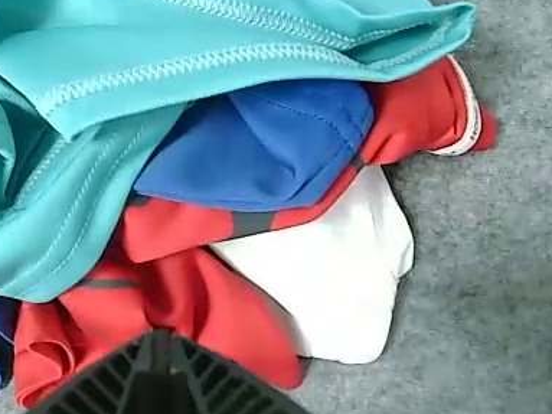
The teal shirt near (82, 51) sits 20 centimeters from the camera.
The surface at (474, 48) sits 30 centimeters from the camera.
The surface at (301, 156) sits 21 centimeters from the camera.
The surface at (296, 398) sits 27 centimeters from the camera.
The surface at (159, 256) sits 22 centimeters from the camera.
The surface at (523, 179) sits 29 centimeters from the camera.
